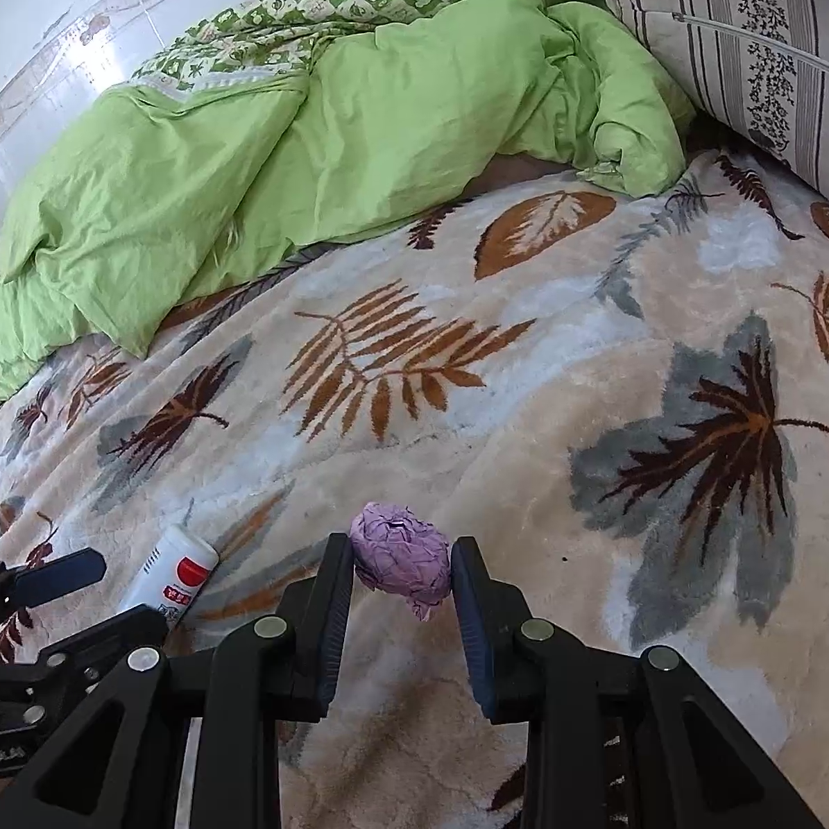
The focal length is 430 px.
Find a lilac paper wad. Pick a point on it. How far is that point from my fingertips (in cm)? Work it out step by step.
Where the fingertips would meet: at (402, 551), depth ≈ 12.9 cm
Lilac paper wad: at (399, 551), depth ≈ 11.6 cm
Forward = object depth - fingertip depth = 11.6 - 12.9 = -1.3 cm
Right of the fingertips ≈ -0.1 cm
Down from the fingertips ≈ -0.4 cm
Total distance = √(forward² + right² + down²) = √((-1.3)² + (-0.1)² + (-0.4)²) = 1.4 cm
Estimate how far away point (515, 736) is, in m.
0.111
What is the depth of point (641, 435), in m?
0.166
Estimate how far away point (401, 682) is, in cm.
13.2
